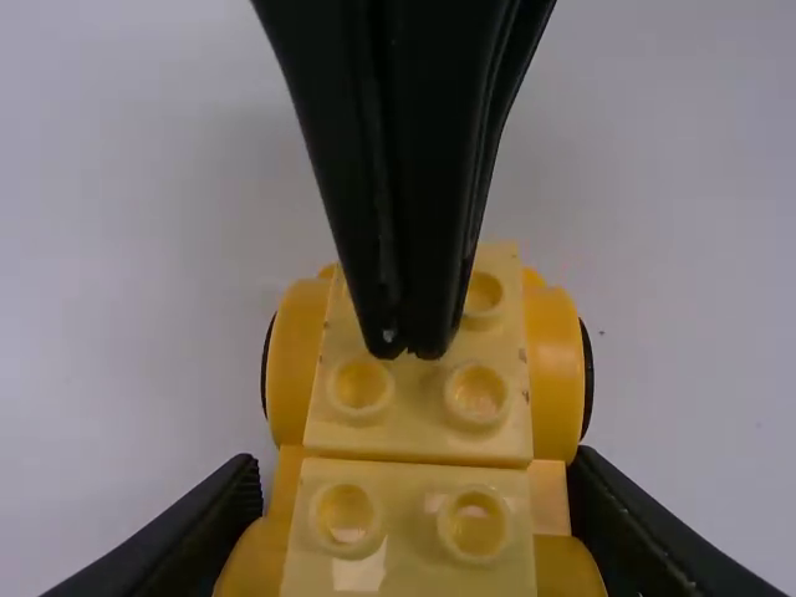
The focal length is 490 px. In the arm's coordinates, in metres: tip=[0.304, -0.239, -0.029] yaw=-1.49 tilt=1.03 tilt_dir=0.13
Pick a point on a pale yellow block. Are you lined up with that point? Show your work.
Pale yellow block: pixel (386, 529)
Spot straight below the gripper: (411, 479)
Offset right in the image ≈ -0.001 m
Offset up in the image ≈ -0.014 m
Image right, in the arm's axes = (cos(yaw), sin(yaw)) = (cos(-1.49), sin(-1.49)) = (0.081, -0.997)
Image up, in the arm's axes = (-sin(yaw), cos(yaw)) = (0.997, 0.081)
Move = offset right · image right + offset up · image up = -0.001 · (0.081, -0.997) + (-0.014) · (0.997, 0.081) = (-0.014, 0.000) m
Goal = tip + move = (0.304, -0.239) + (-0.014, 0.000) = (0.290, -0.239) m
Length of the move = √((-0.014)² + 0.000²) = 0.014 m
Lined up (within 0.02 m)? 0.014 < 0.02, so yes
